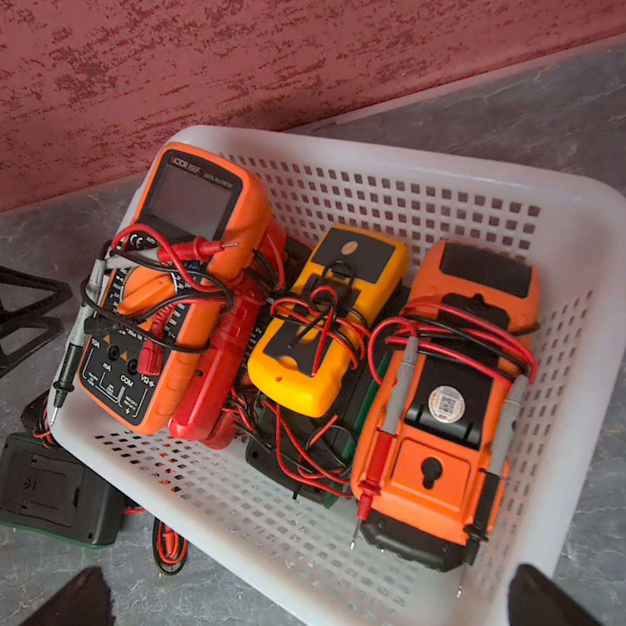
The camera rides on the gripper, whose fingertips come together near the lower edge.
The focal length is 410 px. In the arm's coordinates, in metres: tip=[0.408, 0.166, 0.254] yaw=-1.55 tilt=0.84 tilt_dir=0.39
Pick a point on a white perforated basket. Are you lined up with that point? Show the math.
White perforated basket: at (625, 266)
Going straight down, the gripper lands at: (412, 535)
Gap right in the image ≈ 0.118 m
Gap up in the image ≈ 0.125 m
Image right, in the arm's axes = (cos(yaw), sin(yaw)) = (cos(-1.55), sin(-1.55)) = (0.021, -1.000)
Image up, in the arm's axes = (-sin(yaw), cos(yaw)) = (1.000, 0.021)
Move = gap right · image right + gap up · image up = 0.118 · (0.021, -1.000) + 0.125 · (1.000, 0.021) = (0.127, -0.115) m
New position = tip + move = (0.408, 0.166) + (0.127, -0.115) = (0.535, 0.051) m
Length of the move = √(0.127² + (-0.115)²) = 0.171 m
Lined up (within 0.02 m)? 0.171 ≥ 0.02, so no
